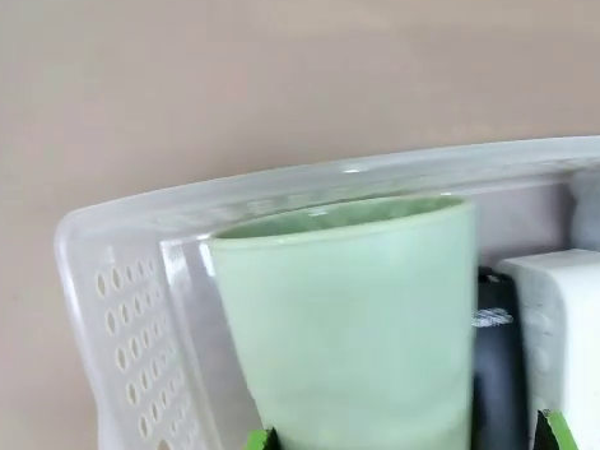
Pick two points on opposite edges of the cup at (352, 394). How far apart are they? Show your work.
Physical size ≈ 6.4 cm
Edge pixels: (254, 398), (470, 391)
Apparent size = √((470 - 254)² + (398 - 391)²) = 216 px
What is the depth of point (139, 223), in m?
0.120
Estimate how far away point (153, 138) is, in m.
0.176
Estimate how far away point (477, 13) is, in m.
0.193
